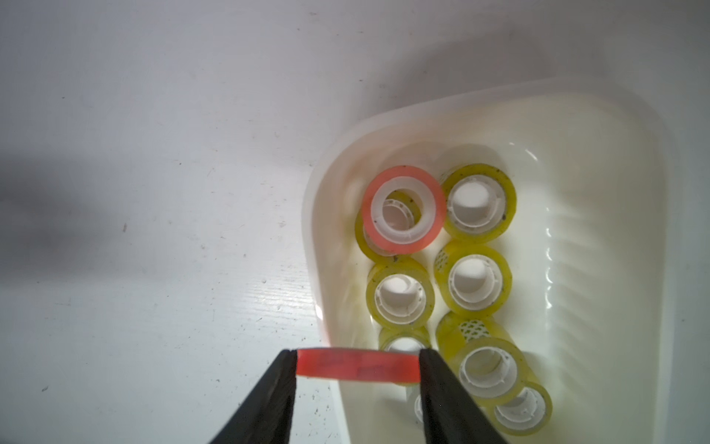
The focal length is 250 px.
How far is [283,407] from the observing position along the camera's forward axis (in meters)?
0.08

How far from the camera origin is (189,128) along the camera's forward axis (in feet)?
0.61

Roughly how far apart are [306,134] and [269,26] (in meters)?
0.07

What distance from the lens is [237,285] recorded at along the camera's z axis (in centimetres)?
20.8

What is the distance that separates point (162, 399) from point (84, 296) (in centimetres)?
11.6

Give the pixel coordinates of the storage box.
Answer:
[614, 269]

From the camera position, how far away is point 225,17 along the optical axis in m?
0.17

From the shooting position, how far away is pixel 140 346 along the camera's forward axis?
0.23 m

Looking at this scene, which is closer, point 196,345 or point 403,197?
point 403,197

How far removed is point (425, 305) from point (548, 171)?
114 mm

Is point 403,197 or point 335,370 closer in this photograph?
point 335,370

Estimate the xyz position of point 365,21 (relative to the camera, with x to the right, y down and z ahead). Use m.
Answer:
(0.008, -0.121, 0.162)

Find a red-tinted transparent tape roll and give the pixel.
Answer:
(357,365)

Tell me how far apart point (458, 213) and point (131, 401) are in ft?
1.14

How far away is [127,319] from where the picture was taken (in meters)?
0.23

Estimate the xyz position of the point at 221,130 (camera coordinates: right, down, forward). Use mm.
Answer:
(-99, -62, 185)

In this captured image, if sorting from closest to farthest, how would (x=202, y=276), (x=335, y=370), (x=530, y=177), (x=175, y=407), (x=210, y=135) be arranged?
(x=335, y=370)
(x=530, y=177)
(x=210, y=135)
(x=202, y=276)
(x=175, y=407)

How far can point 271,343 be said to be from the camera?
21.6cm

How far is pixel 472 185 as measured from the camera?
16.6cm
